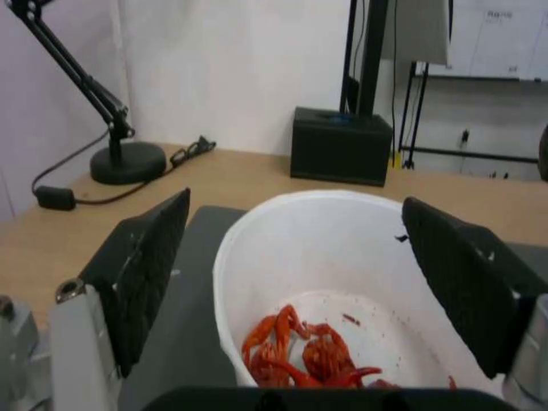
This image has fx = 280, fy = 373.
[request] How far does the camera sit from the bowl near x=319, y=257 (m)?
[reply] approximately 0.311 m
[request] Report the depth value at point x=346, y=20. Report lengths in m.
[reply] approximately 0.616 m
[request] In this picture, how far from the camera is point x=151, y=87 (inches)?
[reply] approximately 28.0 in
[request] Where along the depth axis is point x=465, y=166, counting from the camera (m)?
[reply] approximately 2.739 m
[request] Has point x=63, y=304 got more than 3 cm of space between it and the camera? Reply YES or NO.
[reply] YES
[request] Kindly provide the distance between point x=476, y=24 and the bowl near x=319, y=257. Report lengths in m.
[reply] approximately 2.790 m
